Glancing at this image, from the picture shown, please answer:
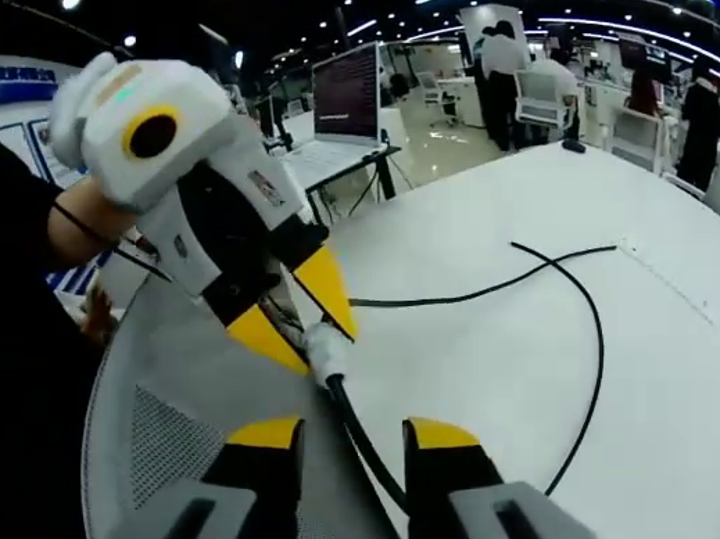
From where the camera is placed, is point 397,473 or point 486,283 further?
point 486,283

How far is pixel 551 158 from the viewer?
0.751 m

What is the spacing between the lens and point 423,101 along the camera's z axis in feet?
14.443

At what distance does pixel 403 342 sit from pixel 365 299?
10.8 cm

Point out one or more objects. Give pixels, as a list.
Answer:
- white table (636,416)

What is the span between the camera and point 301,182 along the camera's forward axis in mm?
567

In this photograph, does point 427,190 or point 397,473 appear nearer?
point 397,473

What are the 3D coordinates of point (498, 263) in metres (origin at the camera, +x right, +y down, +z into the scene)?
(0.229, -0.012, 0.447)

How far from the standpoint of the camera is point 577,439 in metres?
0.206

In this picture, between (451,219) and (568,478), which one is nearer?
(568,478)

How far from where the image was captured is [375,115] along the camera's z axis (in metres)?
0.564

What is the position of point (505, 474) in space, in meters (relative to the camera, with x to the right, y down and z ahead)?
(0.146, 0.199, 0.209)

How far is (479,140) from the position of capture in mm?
3476

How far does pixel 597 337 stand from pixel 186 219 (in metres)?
0.451

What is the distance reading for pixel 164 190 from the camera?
12.6 centimetres

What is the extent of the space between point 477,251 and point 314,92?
678mm

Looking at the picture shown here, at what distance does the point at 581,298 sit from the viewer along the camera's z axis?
343 millimetres

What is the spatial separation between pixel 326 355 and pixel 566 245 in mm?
506
